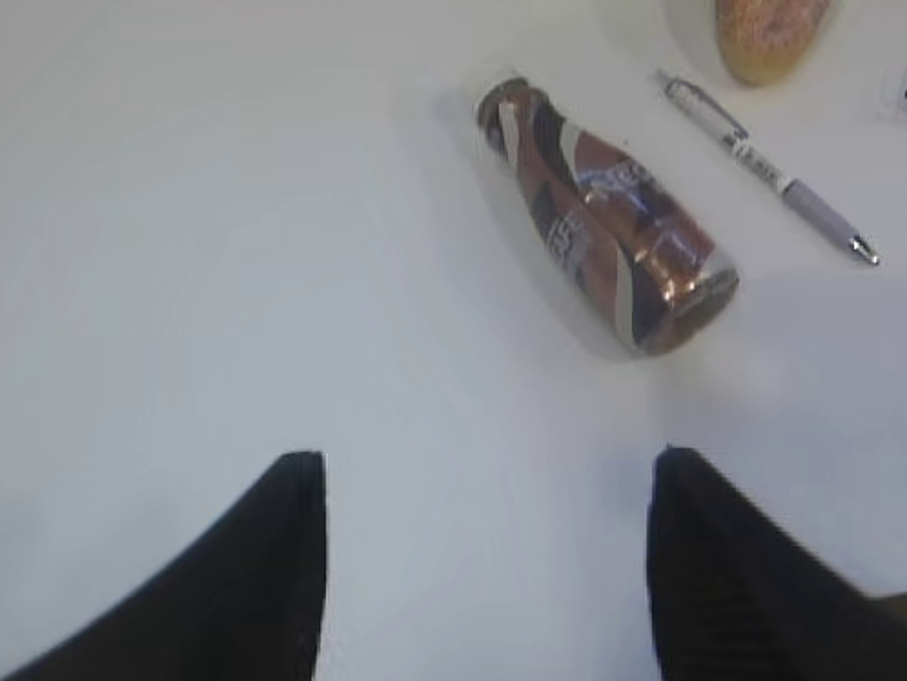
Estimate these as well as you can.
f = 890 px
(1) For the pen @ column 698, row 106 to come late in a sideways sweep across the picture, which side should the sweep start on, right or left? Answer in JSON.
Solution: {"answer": "left"}
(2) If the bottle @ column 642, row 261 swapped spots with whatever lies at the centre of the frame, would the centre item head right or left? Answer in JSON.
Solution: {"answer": "right"}
